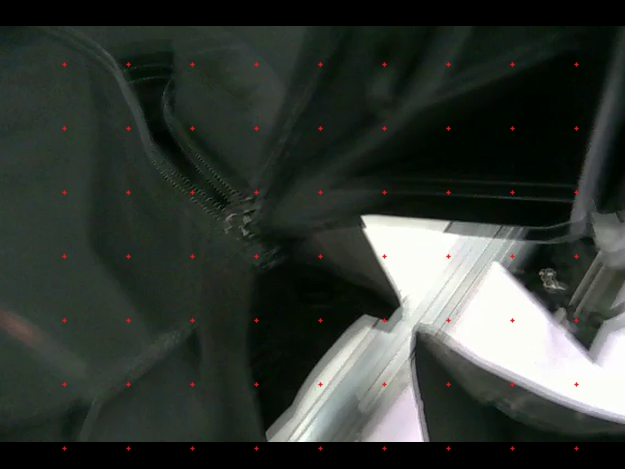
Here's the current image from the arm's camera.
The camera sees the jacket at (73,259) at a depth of 29.6 cm.
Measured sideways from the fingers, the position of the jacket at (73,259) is 16.3 cm to the left.
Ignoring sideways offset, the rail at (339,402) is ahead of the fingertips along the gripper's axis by 5.9 cm.
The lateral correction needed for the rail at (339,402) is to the right.
